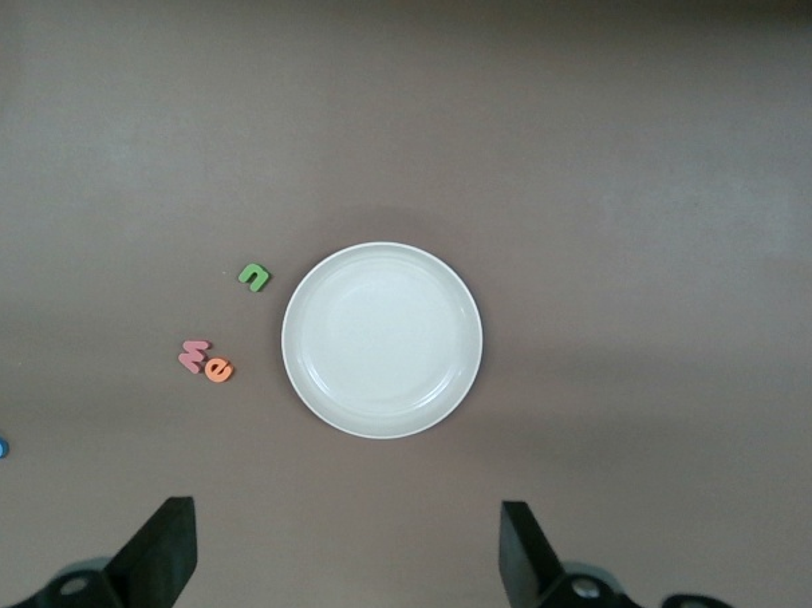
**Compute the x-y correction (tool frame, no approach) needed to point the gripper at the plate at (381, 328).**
Right: 0.9 cm / up: 1.2 cm.

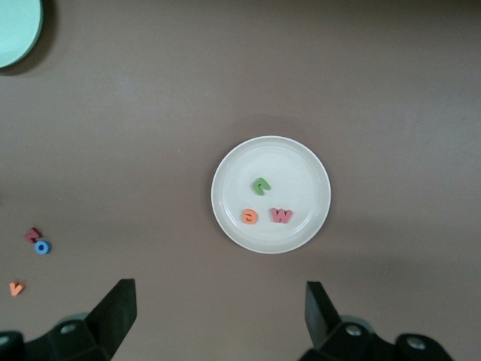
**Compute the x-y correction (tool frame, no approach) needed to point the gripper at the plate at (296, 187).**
Right: 10.6 cm / up: 1.1 cm.

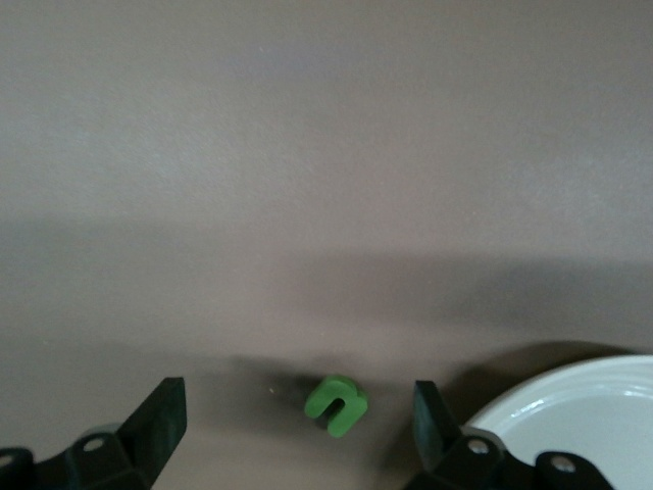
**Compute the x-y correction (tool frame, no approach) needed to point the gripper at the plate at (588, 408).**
Right: 12.9 cm / down: 1.6 cm.

